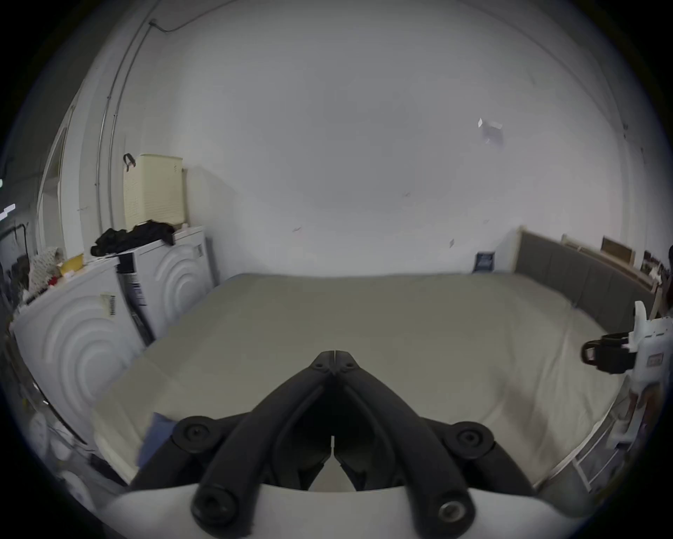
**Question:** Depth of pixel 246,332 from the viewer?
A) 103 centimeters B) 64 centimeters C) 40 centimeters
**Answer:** B)

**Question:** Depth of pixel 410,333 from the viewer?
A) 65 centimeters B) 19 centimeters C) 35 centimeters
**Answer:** A)

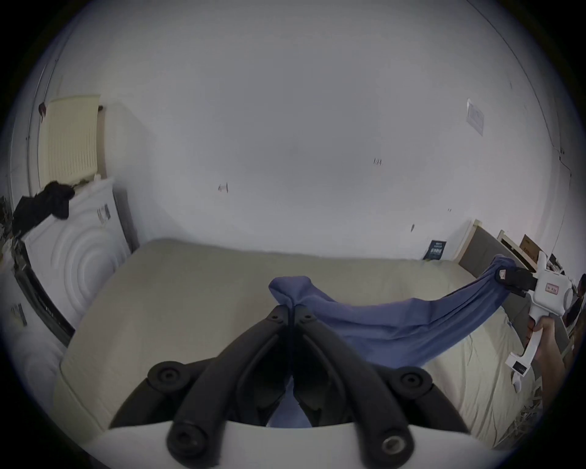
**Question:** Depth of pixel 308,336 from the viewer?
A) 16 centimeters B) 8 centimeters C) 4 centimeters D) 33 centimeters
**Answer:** B)

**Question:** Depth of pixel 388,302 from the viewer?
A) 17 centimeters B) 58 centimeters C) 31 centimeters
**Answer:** B)

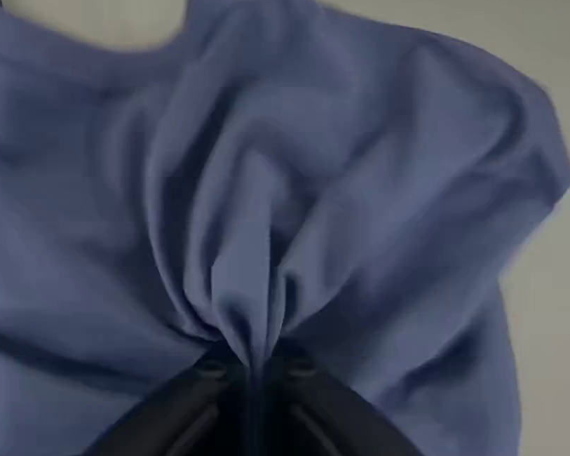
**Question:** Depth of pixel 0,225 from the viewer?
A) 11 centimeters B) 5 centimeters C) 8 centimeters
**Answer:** A)

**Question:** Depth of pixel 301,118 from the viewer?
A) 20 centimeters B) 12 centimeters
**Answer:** B)

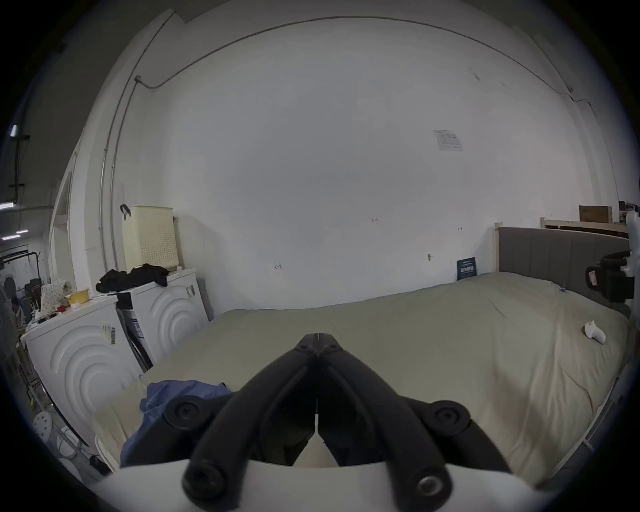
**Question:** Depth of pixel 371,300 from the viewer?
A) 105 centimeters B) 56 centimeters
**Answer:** A)

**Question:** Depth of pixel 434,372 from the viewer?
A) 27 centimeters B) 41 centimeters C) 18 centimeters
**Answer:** B)

